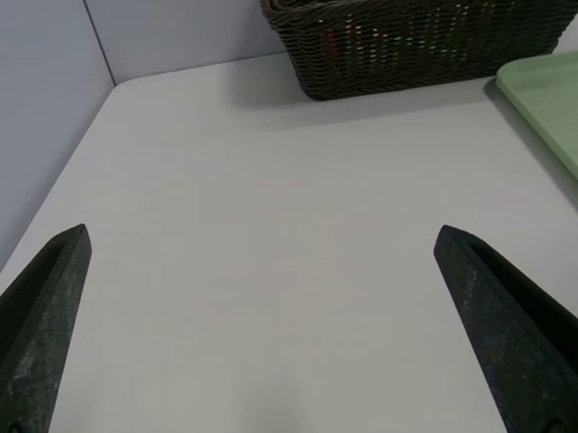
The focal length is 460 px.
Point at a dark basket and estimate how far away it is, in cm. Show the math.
Position in the image: (415, 46)
Edge pixels: (285, 49), (554, 49)
Size in the image = 554 − 285 = 269 px
Physical size ≈ 24.9 cm
Depth = focal length × physical size / size in the image = 460 × 24.9 / 269 = 42.6 cm
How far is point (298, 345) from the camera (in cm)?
26.1
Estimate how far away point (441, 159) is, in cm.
35.5
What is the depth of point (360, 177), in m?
0.361
